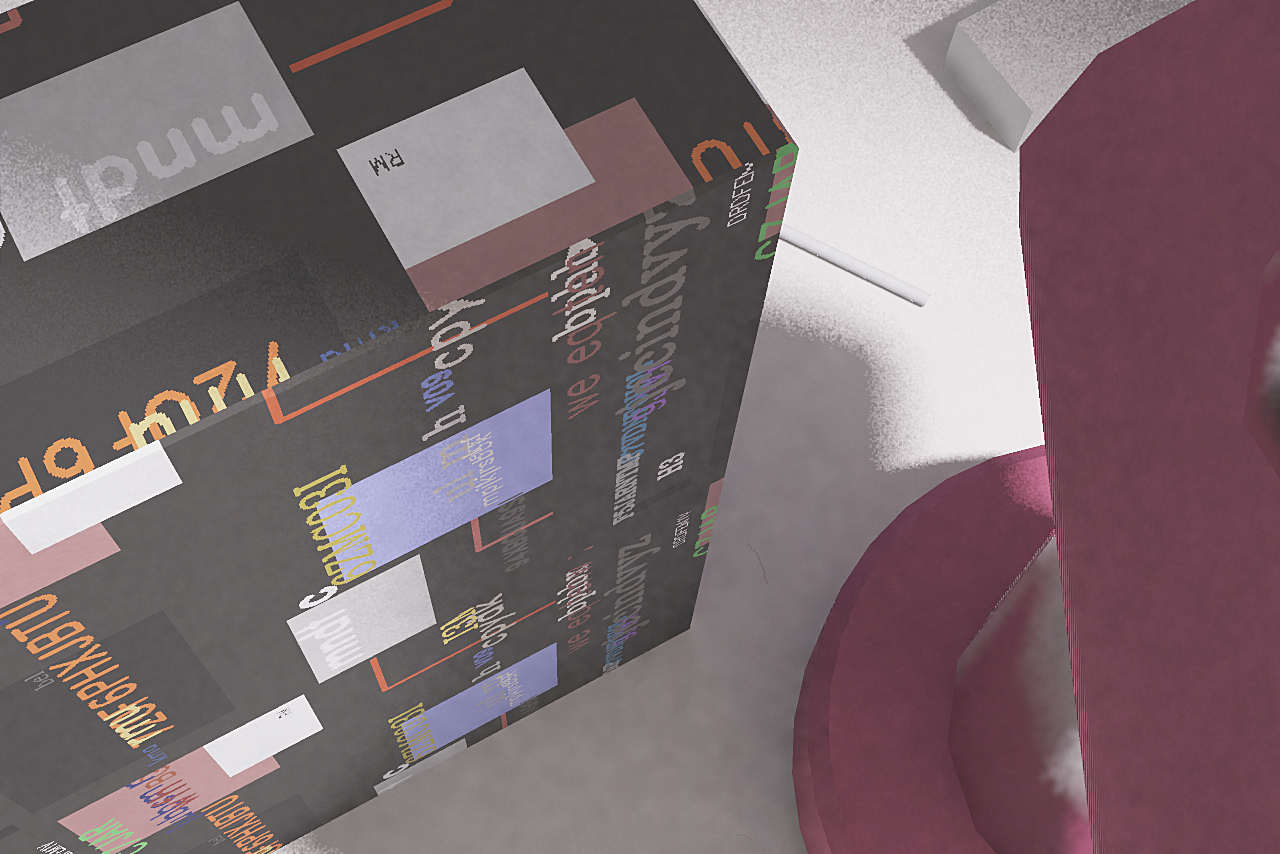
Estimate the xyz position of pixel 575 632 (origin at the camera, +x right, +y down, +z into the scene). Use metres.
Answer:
(-0.013, 0.042, 0.353)

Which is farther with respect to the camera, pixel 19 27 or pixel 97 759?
pixel 97 759

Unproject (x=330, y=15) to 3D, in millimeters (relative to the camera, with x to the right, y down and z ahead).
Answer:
(-39, -52, 216)

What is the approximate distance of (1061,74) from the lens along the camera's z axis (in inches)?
17.61

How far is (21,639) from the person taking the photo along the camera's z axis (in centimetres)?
21.7

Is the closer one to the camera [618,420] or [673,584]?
[618,420]

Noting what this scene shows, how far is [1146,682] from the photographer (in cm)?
20.9

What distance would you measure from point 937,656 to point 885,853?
1.73 inches

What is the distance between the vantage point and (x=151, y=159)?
0.207 metres

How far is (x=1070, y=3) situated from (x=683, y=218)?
0.282m

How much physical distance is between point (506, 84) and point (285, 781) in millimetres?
175

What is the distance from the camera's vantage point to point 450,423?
22.9 cm

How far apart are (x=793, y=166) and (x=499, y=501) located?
0.077m

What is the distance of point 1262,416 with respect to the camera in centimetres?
19.8

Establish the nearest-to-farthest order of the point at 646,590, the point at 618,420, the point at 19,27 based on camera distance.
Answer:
the point at 19,27 < the point at 618,420 < the point at 646,590

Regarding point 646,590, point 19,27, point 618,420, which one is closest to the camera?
point 19,27

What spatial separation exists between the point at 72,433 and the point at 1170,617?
0.426 feet

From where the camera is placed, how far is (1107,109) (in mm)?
230

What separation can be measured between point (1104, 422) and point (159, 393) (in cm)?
11.9

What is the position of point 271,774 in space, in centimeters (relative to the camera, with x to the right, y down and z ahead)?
(-7.0, 6.6, 32.7)

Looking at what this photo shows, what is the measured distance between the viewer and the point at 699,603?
407 mm

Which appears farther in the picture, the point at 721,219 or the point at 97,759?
the point at 97,759

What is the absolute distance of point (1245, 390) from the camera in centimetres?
20.3
